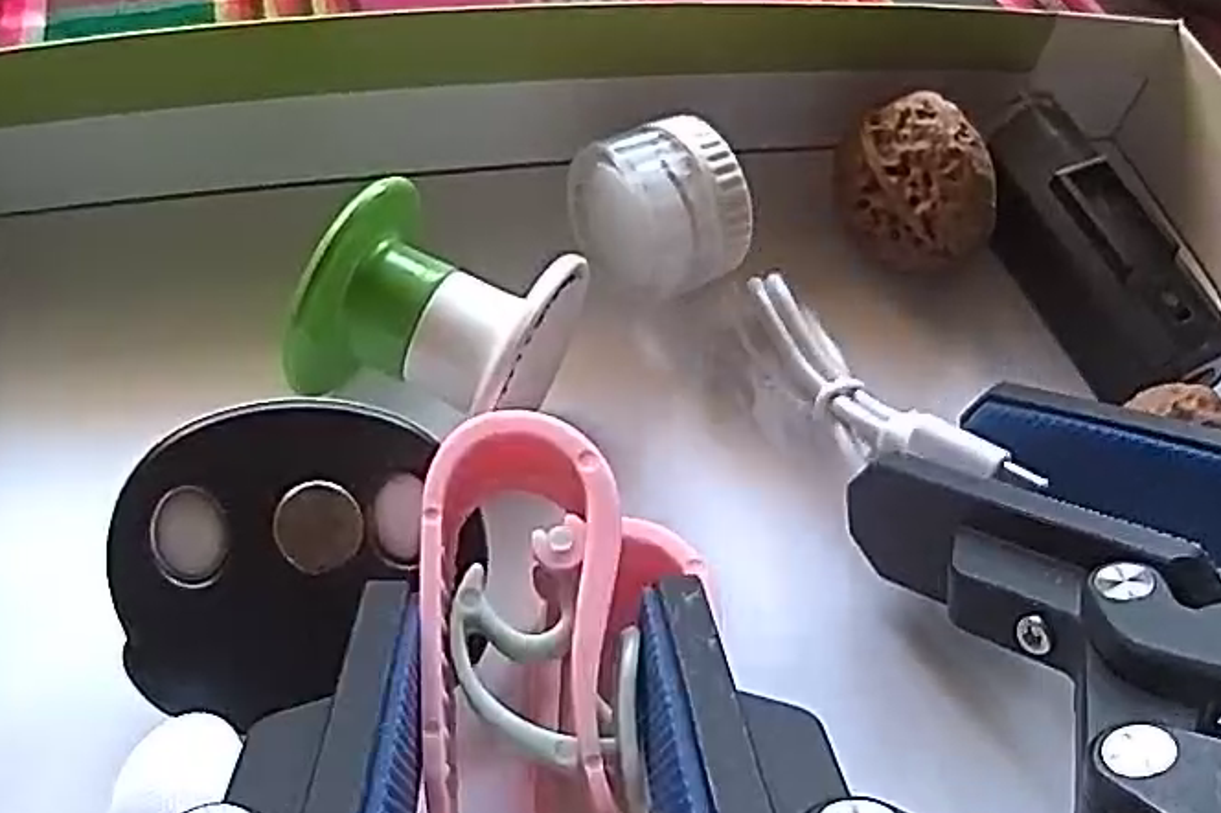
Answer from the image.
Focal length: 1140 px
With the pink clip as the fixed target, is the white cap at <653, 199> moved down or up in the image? down
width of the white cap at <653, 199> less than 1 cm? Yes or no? no
